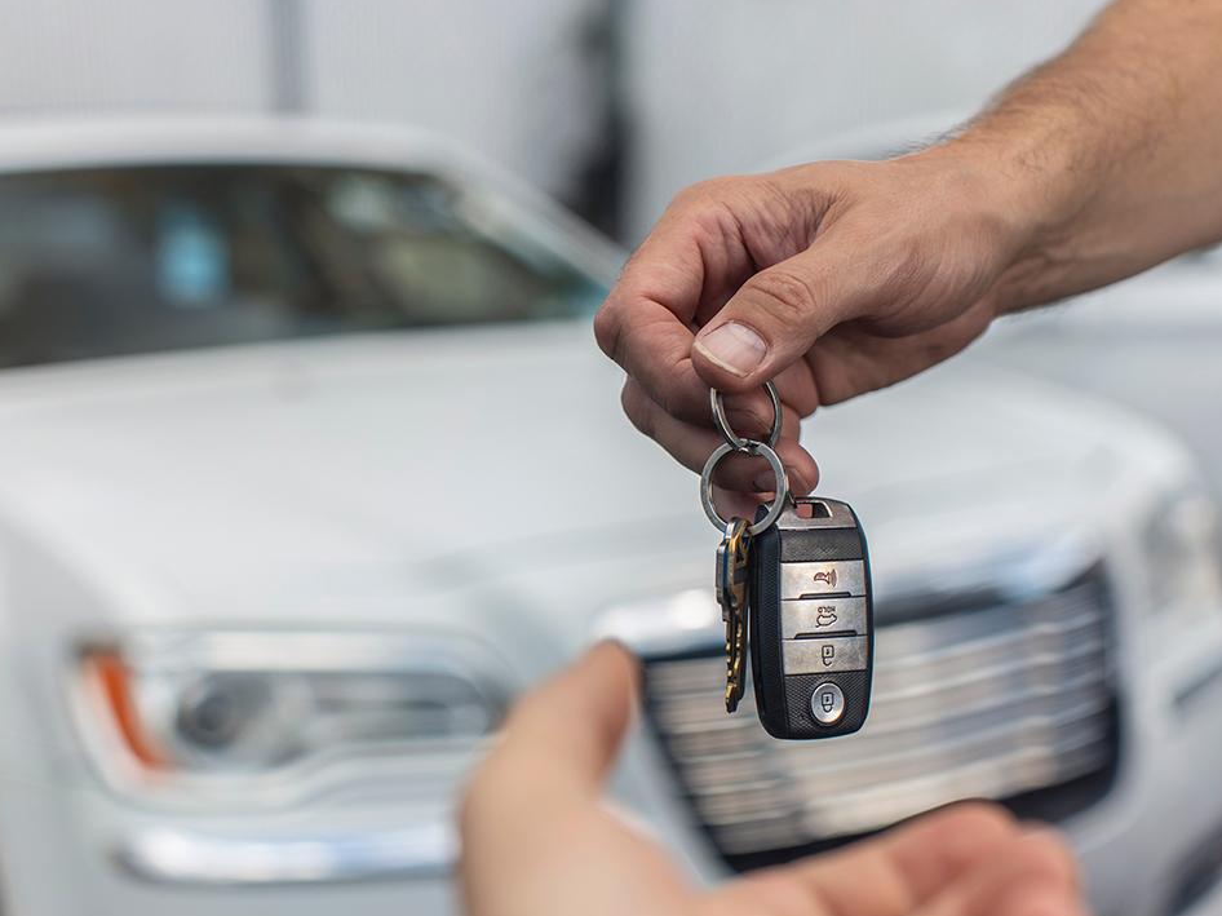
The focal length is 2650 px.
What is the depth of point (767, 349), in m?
0.815
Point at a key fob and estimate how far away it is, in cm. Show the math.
Location: (810, 620)
Edges: (810, 498), (810, 738)
Size in the image = 738 - 498 = 240 px
Actual size ≈ 7.4 cm
Distance = focal length * actual size / size in the image = 2650 * 7.4 / 240 = 81.7 cm
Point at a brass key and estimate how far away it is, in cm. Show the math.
Location: (734, 605)
Edges: (734, 520), (734, 711)
Size in the image = 711 - 520 = 191 px
Actual size ≈ 6.0 cm
Distance = focal length * actual size / size in the image = 2650 * 6.0 / 191 = 83.2 cm
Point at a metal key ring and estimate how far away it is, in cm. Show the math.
Location: (709, 482)
Edges: (700, 487), (787, 481)
Size in the image = sqrt((787 - 700)^2 + (487 - 481)^2) = 87 px
Actual size ≈ 2.8 cm
Distance = focal length * actual size / size in the image = 2650 * 2.8 / 87 = 85.3 cm
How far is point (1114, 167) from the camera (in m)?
0.940
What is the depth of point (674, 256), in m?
0.864
